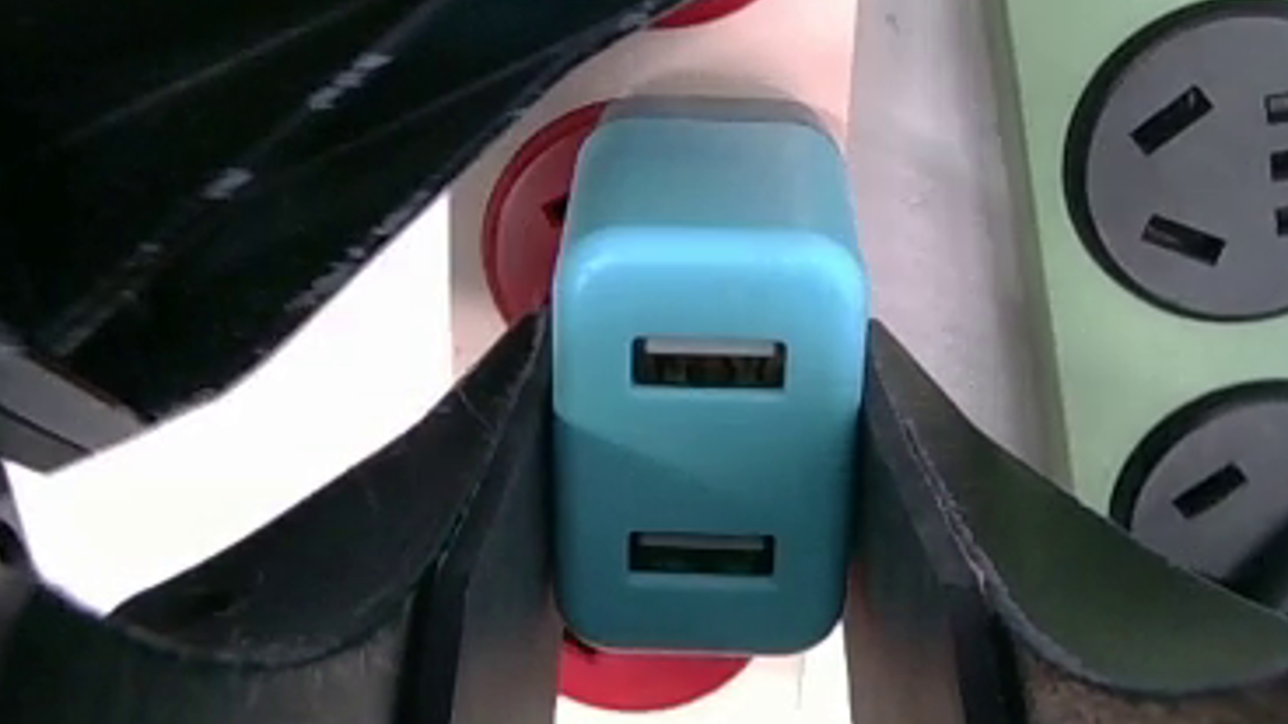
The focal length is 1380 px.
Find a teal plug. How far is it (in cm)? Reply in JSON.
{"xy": [708, 306], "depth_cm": 11.5}
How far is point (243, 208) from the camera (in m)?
0.117
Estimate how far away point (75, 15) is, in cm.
9.3
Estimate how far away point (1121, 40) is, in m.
0.150
